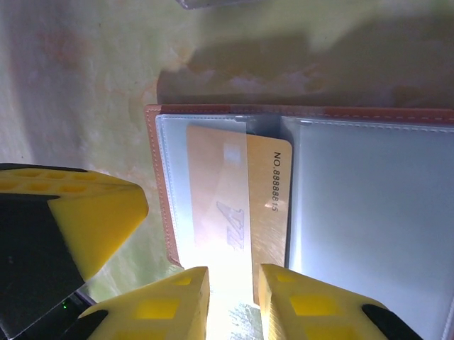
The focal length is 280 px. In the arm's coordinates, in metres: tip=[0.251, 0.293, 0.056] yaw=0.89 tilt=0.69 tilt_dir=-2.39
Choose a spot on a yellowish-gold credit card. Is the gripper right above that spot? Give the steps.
Yellowish-gold credit card: pixel (241, 205)
Spot straight below the gripper: (279, 238)
Error right in the picture ≈ -0.019 m
Error up in the picture ≈ 0.011 m
Picture right, in the arm's axes = (cos(yaw), sin(yaw)) = (cos(0.89), sin(0.89)) = (0.629, 0.777)
Picture up, in the arm's axes = (-sin(yaw), cos(yaw)) = (-0.777, 0.629)
Move = error right × picture right + error up × picture up = -0.019 × (0.629, 0.777) + 0.011 × (-0.777, 0.629) = (-0.020, -0.008) m
Target = tip + move = (0.251, 0.293) + (-0.020, -0.008) = (0.231, 0.285) m
Distance to move = √((-0.020)² + (-0.008)²) = 0.022 m
Lined up (within 0.02 m)? 0.022 ≥ 0.02, so no
